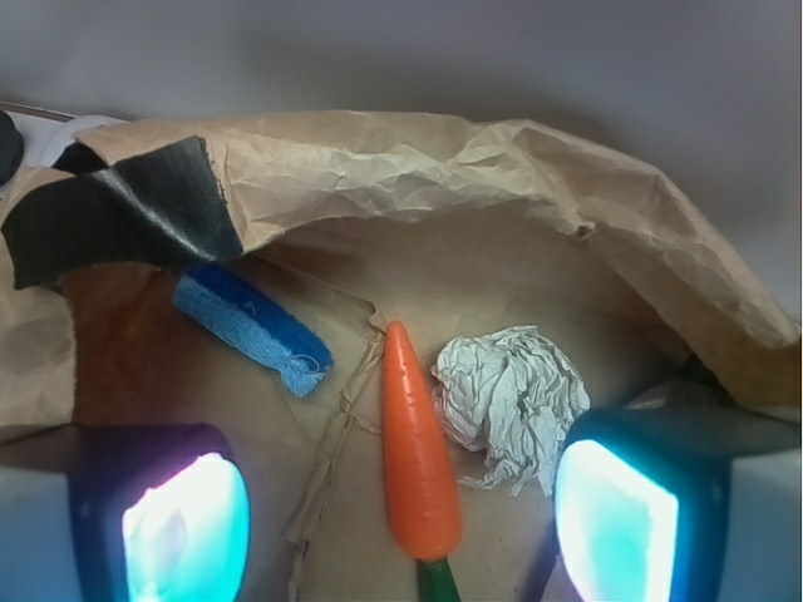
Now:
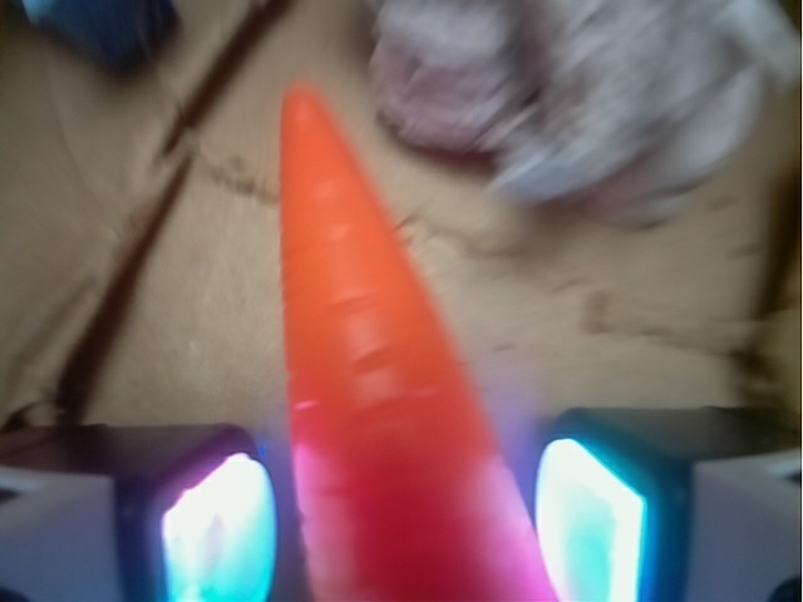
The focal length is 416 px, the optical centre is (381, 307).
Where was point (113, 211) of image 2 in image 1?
[319, 444]
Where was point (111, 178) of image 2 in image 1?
[315, 430]
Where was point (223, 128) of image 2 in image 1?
[364, 408]
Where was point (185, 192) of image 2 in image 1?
[350, 436]
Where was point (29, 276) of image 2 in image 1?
[280, 473]
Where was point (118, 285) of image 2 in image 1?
[325, 476]
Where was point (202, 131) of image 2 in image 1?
[355, 409]
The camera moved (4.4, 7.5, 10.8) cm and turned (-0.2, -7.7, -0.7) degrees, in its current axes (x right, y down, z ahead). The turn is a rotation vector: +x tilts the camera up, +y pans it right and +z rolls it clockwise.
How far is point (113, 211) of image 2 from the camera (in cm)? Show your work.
Same point in image 1: (319, 444)
Lens distortion: too large to triangulate
Depth ≈ 7.1 cm
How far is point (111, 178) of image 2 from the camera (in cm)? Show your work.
Same point in image 1: (315, 430)
Lens distortion: too large to triangulate
Depth ≈ 7.2 cm
